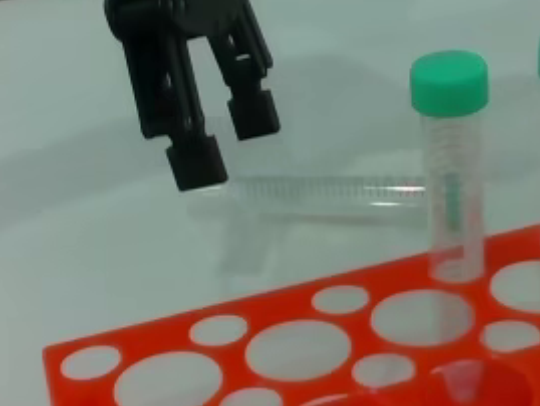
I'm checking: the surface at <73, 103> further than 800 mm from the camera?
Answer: No
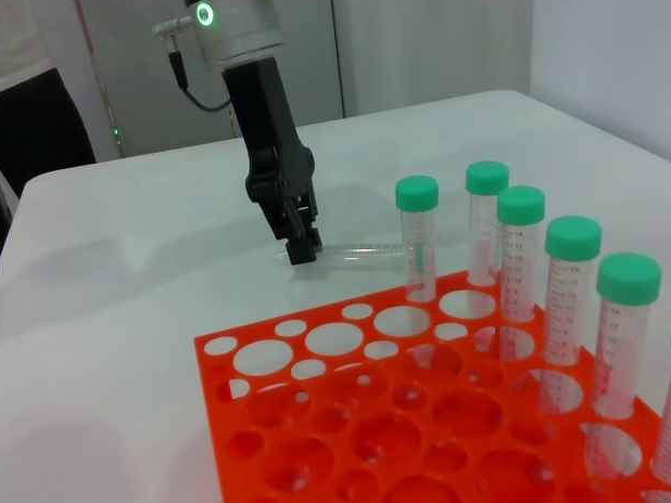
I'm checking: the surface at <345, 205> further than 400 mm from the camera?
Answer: Yes
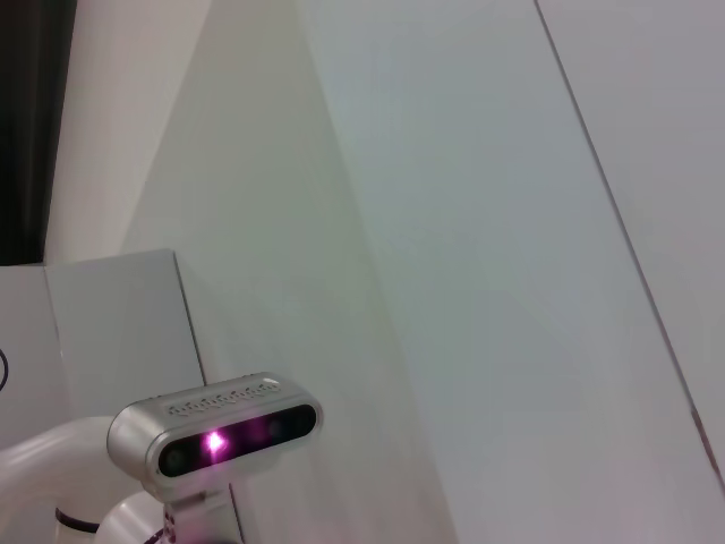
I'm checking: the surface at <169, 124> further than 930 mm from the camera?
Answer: Yes
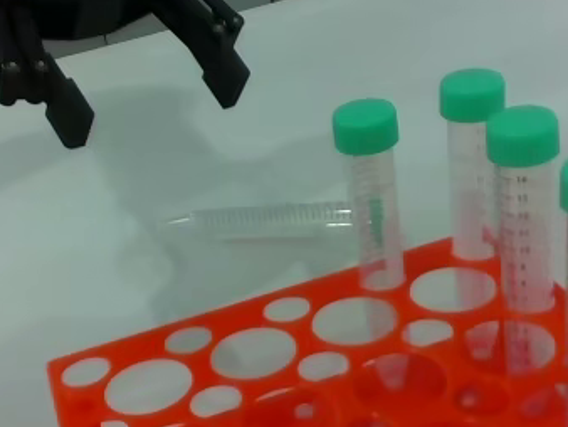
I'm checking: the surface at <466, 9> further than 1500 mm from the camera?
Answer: No
